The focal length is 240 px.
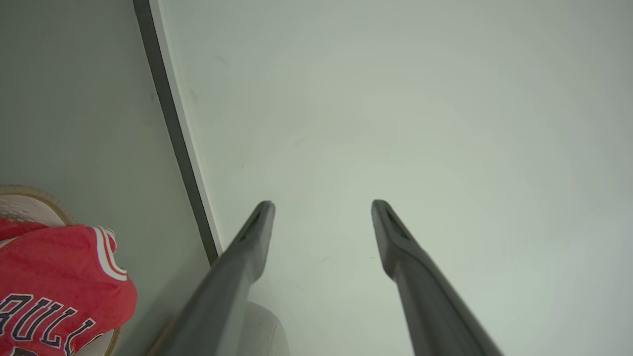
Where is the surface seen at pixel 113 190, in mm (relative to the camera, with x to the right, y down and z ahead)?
(-446, 3, 514)

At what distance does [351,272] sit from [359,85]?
614 millimetres

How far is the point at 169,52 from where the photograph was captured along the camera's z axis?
578mm

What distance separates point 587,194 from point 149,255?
1.20m

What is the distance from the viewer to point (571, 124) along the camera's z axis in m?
0.57

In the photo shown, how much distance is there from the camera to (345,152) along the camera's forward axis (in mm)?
664

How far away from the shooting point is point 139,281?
580 mm

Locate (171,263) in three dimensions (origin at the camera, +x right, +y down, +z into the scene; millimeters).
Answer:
(-428, 220, 700)

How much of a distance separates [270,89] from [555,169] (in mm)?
780

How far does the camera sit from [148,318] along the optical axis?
0.61 metres

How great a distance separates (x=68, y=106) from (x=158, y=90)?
237 mm

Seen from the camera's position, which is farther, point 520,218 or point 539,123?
point 520,218

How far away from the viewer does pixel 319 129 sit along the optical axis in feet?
2.11

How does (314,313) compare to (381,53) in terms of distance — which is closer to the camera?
(381,53)

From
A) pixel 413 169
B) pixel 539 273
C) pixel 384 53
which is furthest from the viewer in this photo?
pixel 539 273

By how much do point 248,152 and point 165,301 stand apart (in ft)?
1.60

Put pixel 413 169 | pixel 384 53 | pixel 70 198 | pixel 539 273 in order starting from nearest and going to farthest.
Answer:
pixel 70 198
pixel 384 53
pixel 413 169
pixel 539 273

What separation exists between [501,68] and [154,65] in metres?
0.84

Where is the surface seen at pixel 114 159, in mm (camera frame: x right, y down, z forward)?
(-444, -64, 515)

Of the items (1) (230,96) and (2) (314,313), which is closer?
(1) (230,96)

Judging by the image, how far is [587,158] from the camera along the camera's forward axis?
0.60m

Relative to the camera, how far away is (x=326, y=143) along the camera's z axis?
2.159 feet

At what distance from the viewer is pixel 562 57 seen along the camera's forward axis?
508 mm
